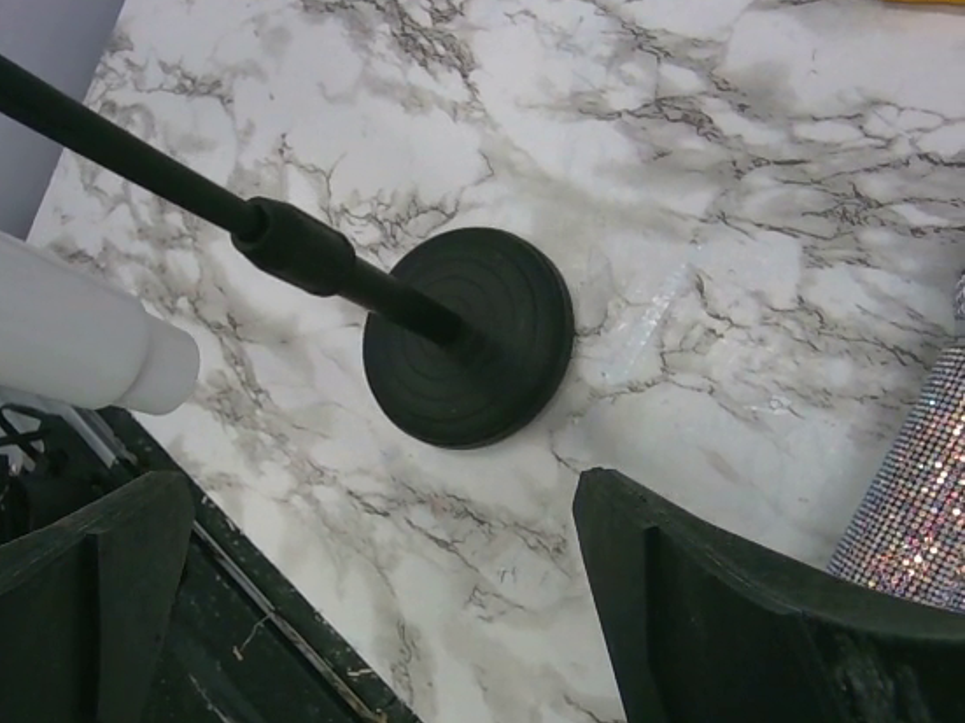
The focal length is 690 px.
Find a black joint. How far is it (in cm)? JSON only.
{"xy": [296, 249], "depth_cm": 22.1}
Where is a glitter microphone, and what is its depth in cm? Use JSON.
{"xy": [901, 550], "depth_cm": 20.9}
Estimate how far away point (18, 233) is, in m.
0.63
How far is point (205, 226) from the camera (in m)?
0.47
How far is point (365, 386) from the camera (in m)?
0.38
